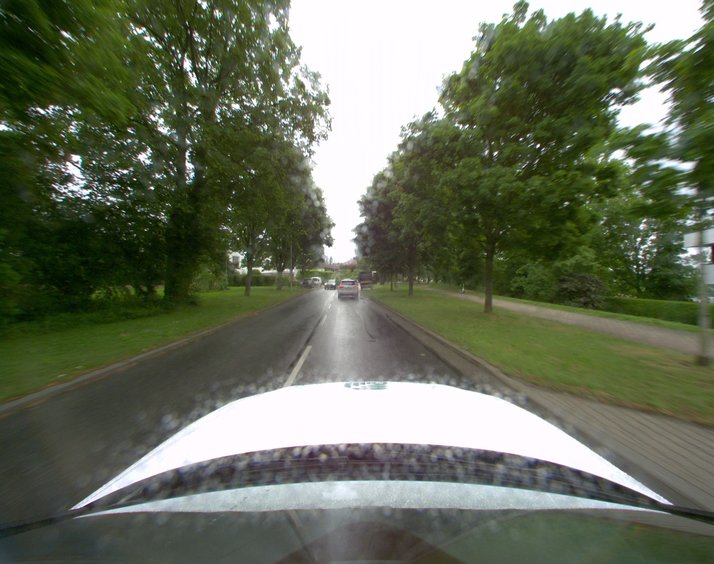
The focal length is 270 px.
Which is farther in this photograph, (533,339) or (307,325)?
(307,325)

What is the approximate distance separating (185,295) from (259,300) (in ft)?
17.3

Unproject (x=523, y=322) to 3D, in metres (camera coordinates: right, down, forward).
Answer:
(5.15, 1.34, 8.53)

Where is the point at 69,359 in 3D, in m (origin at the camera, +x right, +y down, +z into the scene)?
(-5.56, 1.48, 5.07)

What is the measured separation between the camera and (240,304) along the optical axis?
15.5 meters

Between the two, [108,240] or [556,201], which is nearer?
[556,201]

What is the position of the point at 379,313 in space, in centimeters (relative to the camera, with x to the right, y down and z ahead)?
(82, 153, 1246)

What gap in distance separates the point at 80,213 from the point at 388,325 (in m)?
13.6

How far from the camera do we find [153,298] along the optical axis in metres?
14.0

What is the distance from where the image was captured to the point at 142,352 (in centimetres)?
568

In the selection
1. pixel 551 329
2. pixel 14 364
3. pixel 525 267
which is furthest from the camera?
pixel 525 267

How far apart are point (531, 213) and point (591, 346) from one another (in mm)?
4856

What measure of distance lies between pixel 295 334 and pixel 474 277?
93.9ft

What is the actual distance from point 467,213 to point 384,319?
4855 mm

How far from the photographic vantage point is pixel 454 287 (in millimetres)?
36352

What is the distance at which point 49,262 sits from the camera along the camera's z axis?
31.1 ft

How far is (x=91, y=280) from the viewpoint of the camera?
11046mm

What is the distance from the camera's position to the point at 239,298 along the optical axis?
18.8 meters

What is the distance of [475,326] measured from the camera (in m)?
7.68

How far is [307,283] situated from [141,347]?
3570 centimetres

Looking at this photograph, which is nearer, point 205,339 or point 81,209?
point 205,339

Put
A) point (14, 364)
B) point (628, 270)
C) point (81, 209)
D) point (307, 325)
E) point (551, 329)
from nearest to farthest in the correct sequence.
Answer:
point (14, 364) → point (551, 329) → point (307, 325) → point (81, 209) → point (628, 270)

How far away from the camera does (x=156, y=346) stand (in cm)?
622
